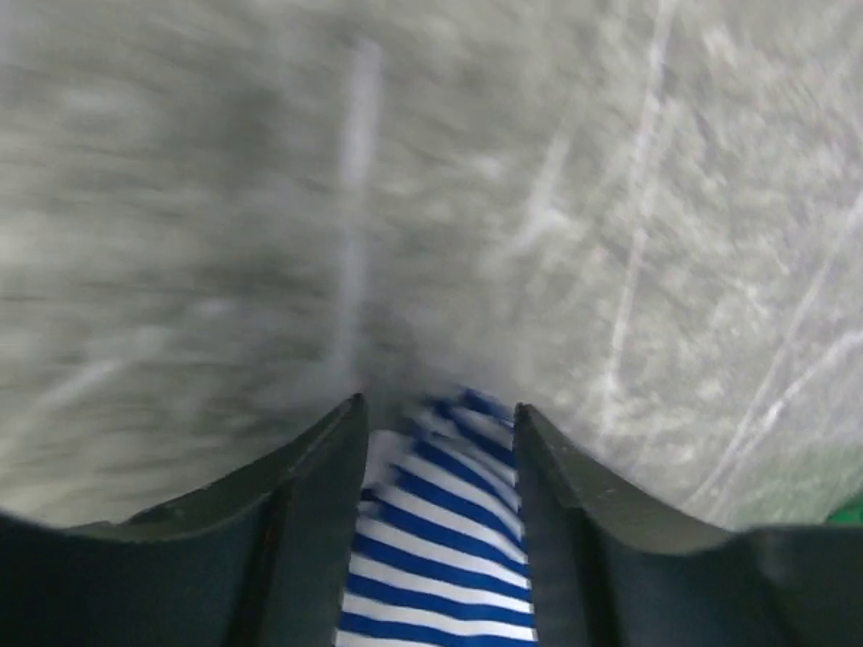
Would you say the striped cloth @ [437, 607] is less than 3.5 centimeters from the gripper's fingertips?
No.
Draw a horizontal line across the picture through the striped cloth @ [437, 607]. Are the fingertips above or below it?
Above.
